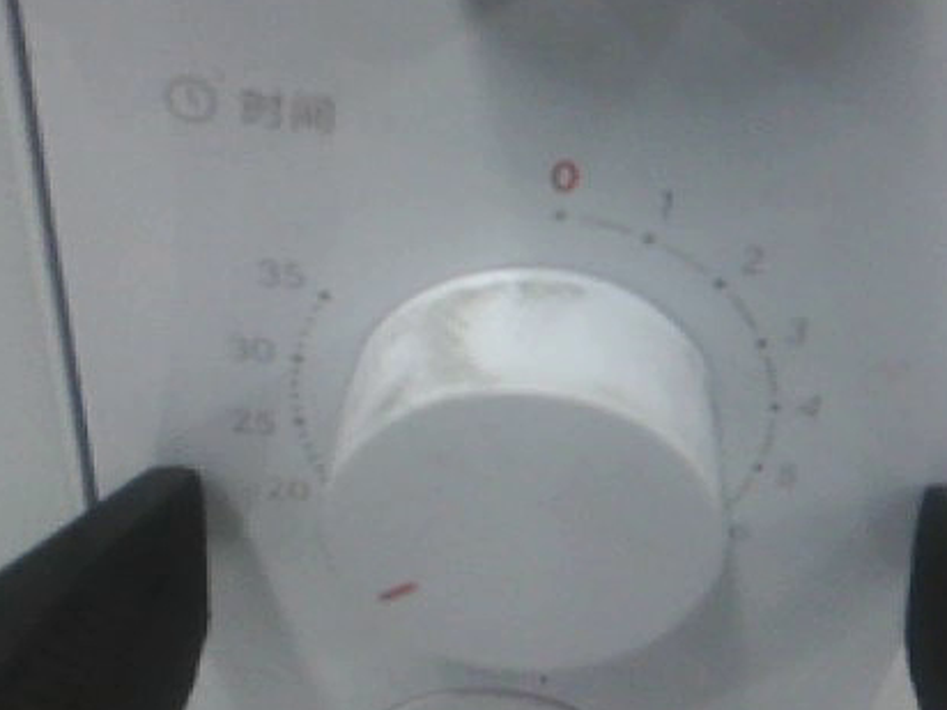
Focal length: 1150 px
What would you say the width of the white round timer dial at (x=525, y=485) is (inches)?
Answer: About 1.3 inches.
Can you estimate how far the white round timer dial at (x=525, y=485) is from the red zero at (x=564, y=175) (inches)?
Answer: I'd say 1.1 inches.
